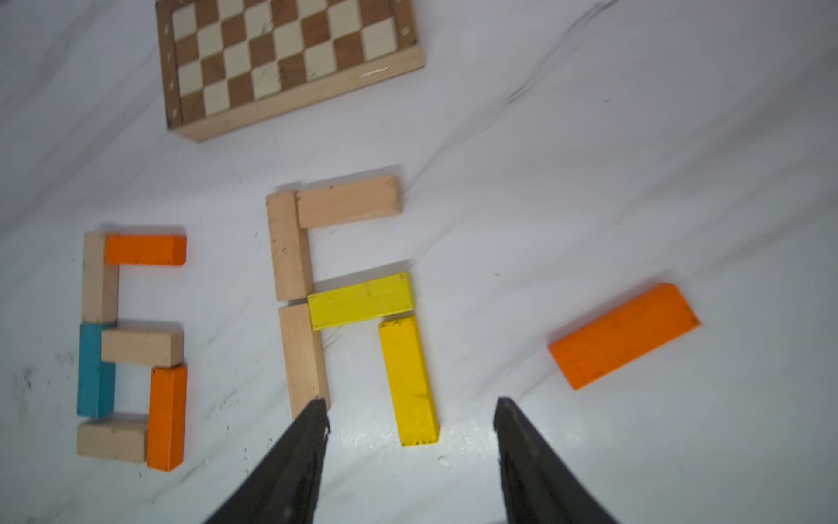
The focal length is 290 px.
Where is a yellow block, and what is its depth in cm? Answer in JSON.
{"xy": [414, 408], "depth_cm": 23.0}
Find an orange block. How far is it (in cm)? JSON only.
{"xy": [650, 321], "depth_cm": 19.5}
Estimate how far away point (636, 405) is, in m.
0.208
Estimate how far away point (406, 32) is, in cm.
22.4
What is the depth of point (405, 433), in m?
0.230
